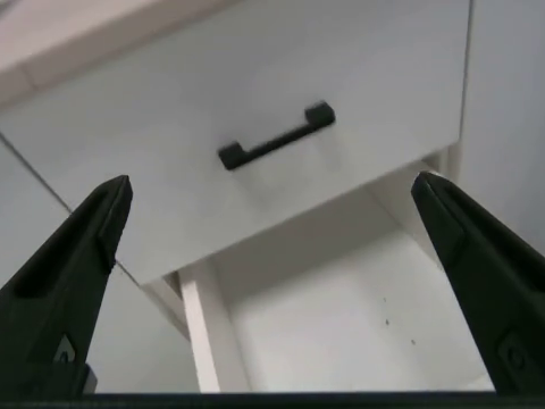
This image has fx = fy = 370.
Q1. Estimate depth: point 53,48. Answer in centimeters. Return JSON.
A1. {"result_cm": 23}

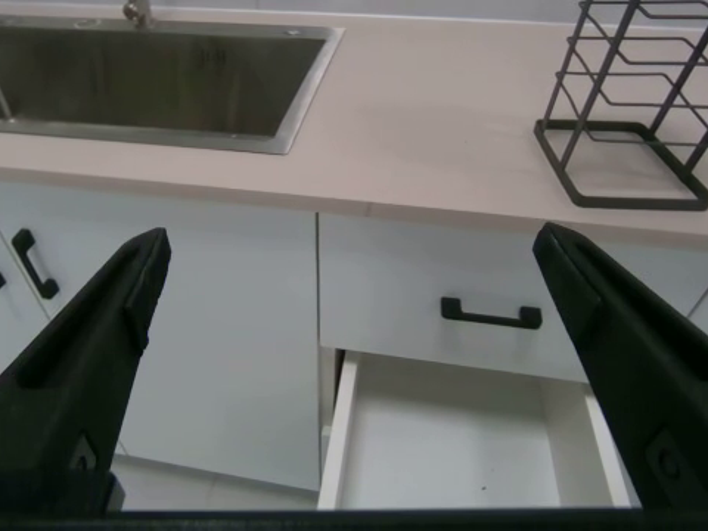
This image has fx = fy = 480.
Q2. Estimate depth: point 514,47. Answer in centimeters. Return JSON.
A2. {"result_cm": 75}

